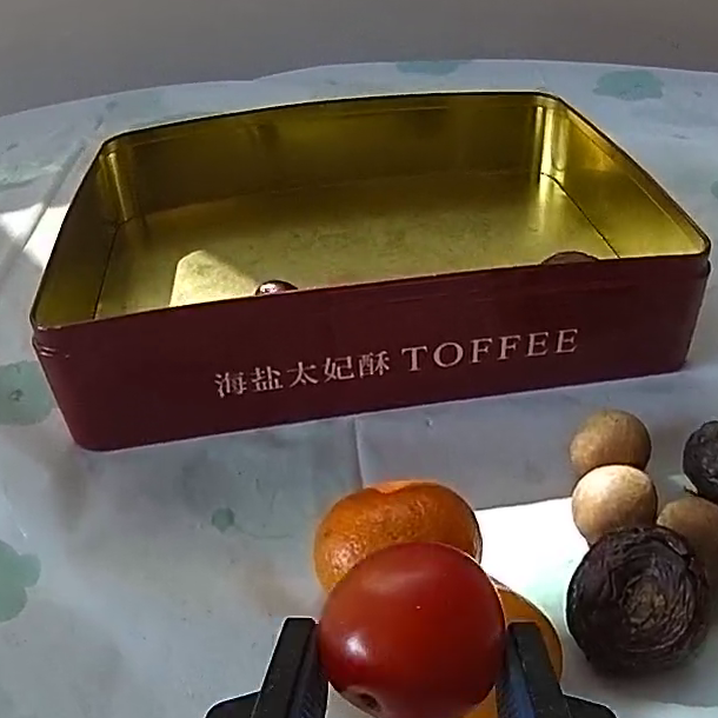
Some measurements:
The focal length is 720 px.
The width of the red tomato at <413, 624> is one inch.
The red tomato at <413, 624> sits four inches from the camera.
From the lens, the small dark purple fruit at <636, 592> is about seven inches away.
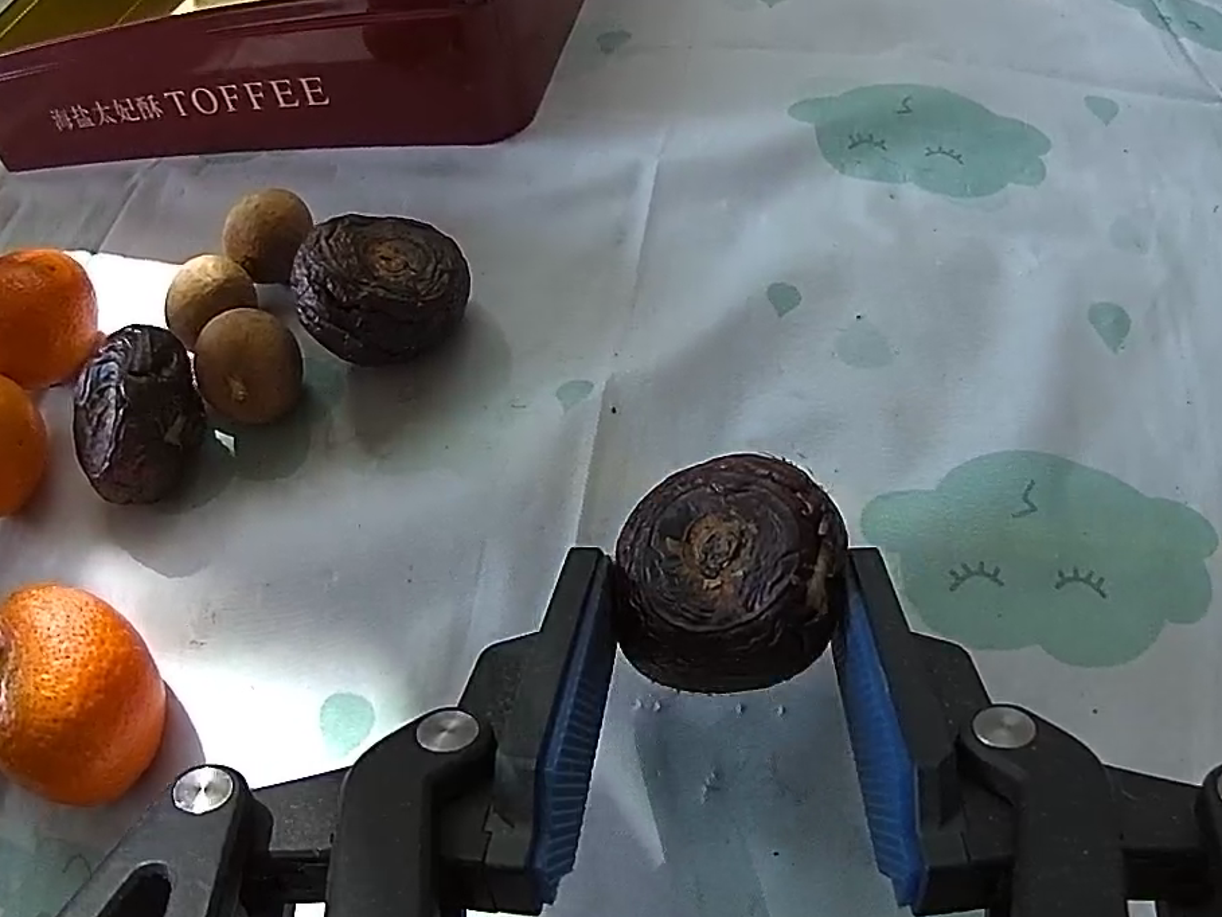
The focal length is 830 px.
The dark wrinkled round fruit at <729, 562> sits four inches from the camera.
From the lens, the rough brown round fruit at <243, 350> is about six inches away.
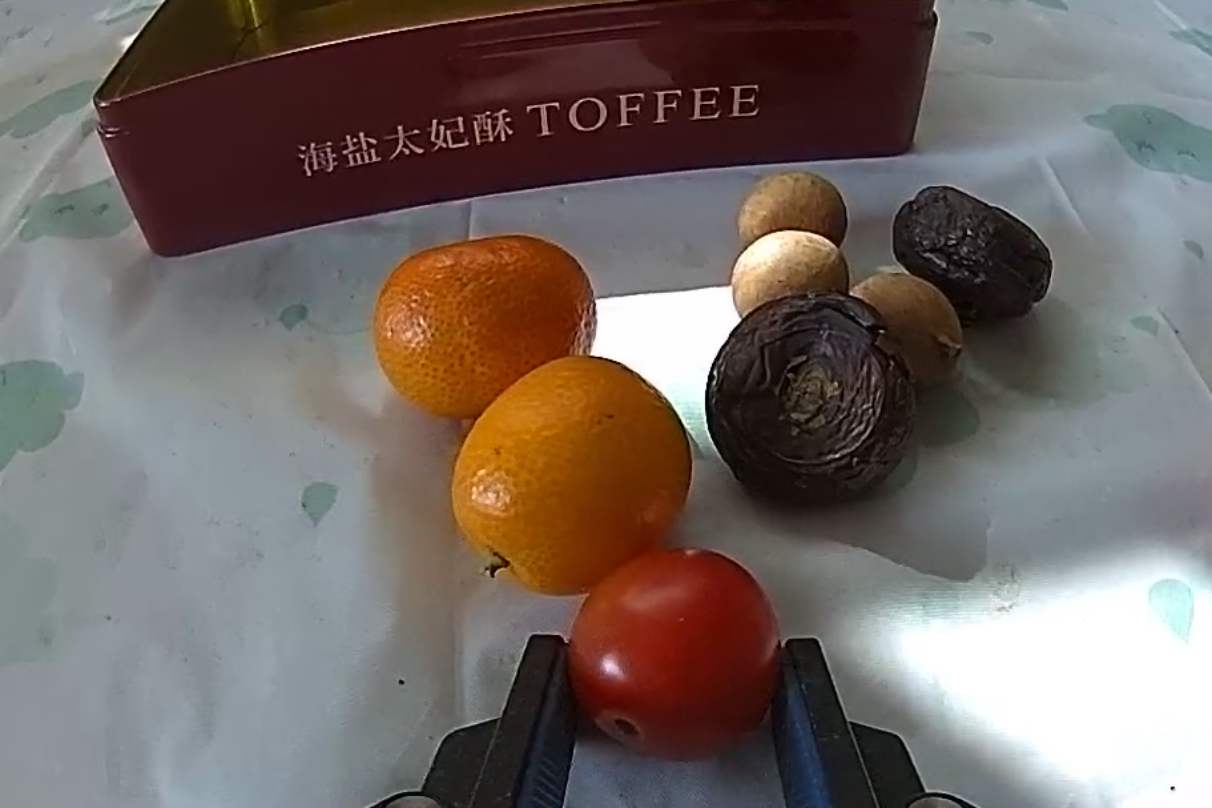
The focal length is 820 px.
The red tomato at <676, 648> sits four inches from the camera.
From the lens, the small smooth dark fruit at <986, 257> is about six inches away.
